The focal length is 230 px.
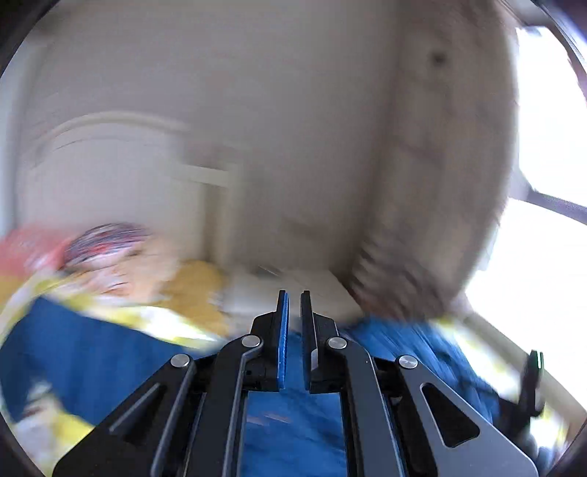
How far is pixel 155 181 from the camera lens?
840 mm

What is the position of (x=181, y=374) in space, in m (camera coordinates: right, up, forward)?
(-0.035, -0.040, 0.054)

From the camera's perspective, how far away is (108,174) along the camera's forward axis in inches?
30.03

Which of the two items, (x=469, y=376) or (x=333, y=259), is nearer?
(x=469, y=376)

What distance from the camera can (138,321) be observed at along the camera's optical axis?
0.923 ft

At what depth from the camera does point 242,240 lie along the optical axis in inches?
40.29

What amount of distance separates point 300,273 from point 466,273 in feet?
2.319

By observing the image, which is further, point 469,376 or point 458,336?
point 458,336

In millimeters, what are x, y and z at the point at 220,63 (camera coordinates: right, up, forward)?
(-341, 809, 746)

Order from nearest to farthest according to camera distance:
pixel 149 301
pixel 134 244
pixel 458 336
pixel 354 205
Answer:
pixel 458 336
pixel 149 301
pixel 134 244
pixel 354 205

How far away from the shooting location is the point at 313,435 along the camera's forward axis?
0.208 meters

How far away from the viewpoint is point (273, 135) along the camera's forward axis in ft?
2.997

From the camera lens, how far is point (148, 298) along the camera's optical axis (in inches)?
22.93

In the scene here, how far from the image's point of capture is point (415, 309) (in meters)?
0.729

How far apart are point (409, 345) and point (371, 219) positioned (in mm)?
773

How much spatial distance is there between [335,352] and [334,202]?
104.0cm

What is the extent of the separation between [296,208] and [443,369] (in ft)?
2.858
